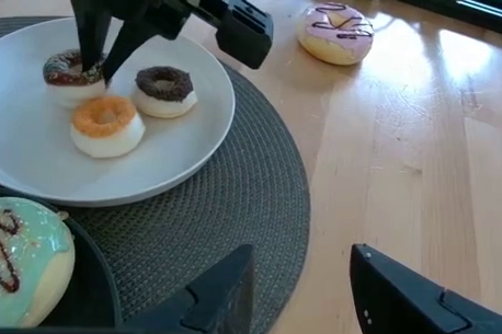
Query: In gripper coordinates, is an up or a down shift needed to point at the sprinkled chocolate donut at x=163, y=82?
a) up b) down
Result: a)
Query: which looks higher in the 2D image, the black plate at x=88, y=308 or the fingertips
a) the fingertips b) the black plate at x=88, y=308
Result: a)
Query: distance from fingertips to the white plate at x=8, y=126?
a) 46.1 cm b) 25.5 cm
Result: b)
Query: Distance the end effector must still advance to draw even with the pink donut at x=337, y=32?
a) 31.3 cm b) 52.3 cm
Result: a)
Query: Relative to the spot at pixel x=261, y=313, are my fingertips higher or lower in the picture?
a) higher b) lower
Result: a)
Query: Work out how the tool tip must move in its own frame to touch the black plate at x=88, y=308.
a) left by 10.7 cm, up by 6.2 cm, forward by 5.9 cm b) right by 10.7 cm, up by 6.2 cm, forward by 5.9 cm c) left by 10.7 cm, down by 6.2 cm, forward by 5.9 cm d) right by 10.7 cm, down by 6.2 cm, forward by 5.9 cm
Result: c)
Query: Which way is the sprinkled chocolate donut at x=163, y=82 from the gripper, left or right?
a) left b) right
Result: a)
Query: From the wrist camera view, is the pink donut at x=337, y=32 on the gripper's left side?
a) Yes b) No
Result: b)
